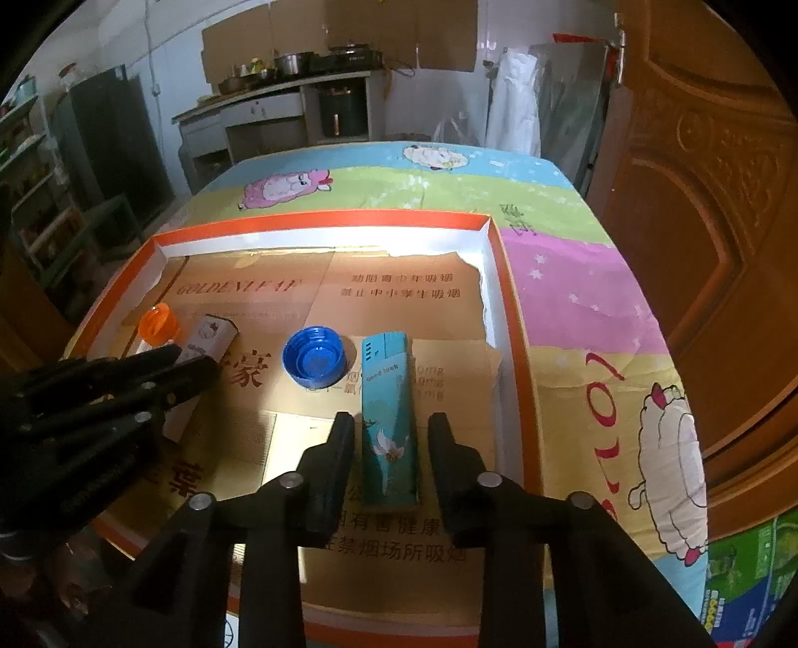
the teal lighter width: 22 millimetres
